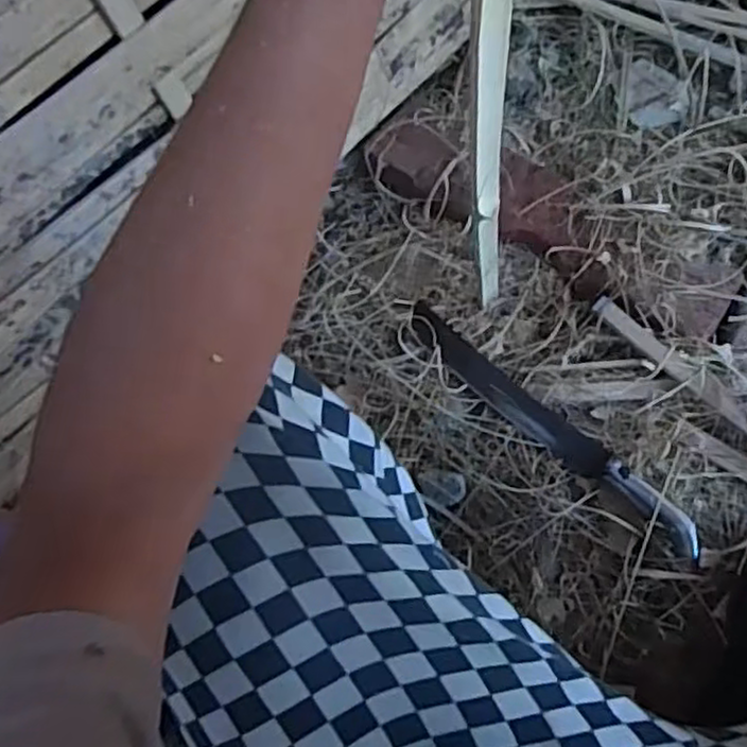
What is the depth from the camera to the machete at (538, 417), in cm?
80.7
